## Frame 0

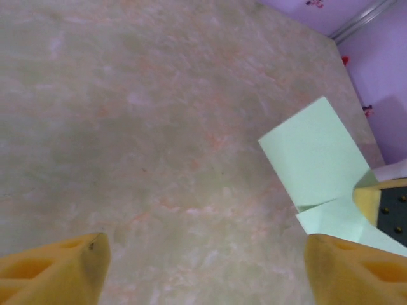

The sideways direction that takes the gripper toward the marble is left.
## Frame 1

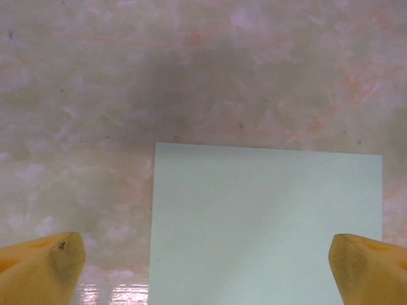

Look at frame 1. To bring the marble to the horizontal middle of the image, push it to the right.
